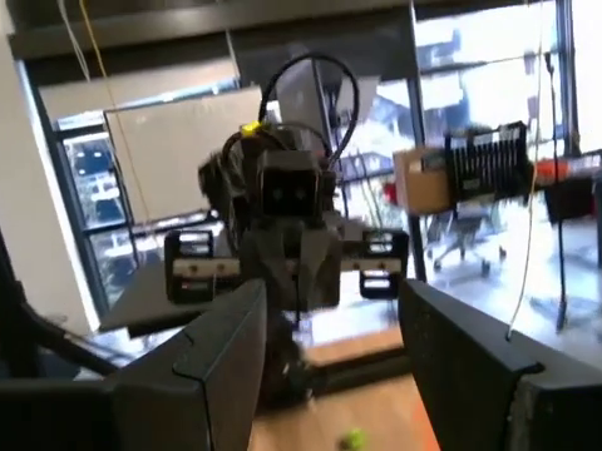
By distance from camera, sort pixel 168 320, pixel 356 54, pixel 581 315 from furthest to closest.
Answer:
1. pixel 356 54
2. pixel 581 315
3. pixel 168 320

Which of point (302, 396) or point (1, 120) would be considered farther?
point (1, 120)

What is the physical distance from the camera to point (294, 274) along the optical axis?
0.872ft

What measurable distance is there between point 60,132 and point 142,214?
1.076 meters

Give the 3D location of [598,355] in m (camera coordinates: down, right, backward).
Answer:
(0.651, 1.493, -2.021)

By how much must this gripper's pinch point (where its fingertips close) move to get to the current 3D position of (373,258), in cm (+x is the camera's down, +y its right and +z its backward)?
(0.8, 4.6, -20.9)

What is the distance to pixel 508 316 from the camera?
2.539m

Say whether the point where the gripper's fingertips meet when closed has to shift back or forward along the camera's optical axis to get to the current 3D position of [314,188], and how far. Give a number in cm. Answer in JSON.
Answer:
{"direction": "forward", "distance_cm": 20.8}

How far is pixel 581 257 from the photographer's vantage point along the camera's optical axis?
3.247 meters

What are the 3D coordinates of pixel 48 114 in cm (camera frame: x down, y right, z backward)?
(-90.2, -205.2, -326.7)

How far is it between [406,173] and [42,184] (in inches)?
108.47

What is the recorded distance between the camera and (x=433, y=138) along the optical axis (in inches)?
154.53

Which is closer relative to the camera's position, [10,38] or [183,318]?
[183,318]

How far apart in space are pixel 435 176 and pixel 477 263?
5.018ft

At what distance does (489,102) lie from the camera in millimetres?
3989

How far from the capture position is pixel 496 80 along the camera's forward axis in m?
3.970

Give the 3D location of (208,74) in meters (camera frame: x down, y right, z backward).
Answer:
(-1.265, -0.771, -3.389)

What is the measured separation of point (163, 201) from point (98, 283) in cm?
112.5

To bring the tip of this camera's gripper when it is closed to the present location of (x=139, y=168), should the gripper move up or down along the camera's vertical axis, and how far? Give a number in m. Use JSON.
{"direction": "up", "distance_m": 0.441}

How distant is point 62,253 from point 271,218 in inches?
137.89

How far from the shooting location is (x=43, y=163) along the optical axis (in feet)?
10.246

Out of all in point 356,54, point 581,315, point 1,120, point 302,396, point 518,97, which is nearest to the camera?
point 302,396

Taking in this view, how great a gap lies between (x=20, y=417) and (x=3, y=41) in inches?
153.17

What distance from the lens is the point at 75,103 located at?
3.283 meters

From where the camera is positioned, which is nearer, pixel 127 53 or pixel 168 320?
pixel 168 320

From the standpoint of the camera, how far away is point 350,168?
12.433 feet

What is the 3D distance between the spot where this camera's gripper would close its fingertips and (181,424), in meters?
0.065
